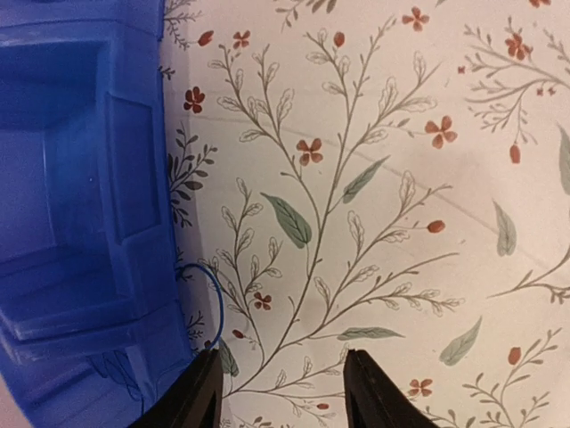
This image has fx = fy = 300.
side shift to align with the smooth blue plastic bin at (93,341) = 0.093 m left
the smooth blue plastic bin at (93,341) depth value = 0.120 m
